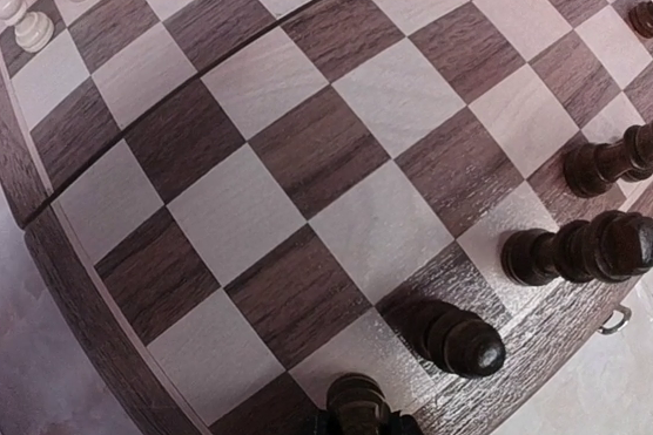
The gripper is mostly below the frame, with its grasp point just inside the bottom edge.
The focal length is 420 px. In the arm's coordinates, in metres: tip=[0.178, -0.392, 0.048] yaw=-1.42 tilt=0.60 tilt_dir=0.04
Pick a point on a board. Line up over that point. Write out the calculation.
Board: pixel (106, 345)
Going straight down, the gripper lands at: (357, 431)
Gap right in the image ~ -0.075 m
Gap up in the image ~ 0.018 m
Image right, in the arm's axes = (cos(yaw), sin(yaw)) = (cos(-1.42), sin(-1.42)) = (0.150, -0.989)
Image up, in the arm's axes = (-sin(yaw), cos(yaw)) = (0.989, 0.150)
Move = gap right * image right + gap up * image up = -0.075 * (0.150, -0.989) + 0.018 * (0.989, 0.150) = (0.007, 0.077) m
Goal = tip + move = (0.178, -0.392) + (0.007, 0.077) = (0.185, -0.315) m
Length of the move = sqrt(0.007**2 + 0.077**2) = 0.077 m
Already lined up (within 0.02 m)? 0.077 >= 0.02, so no
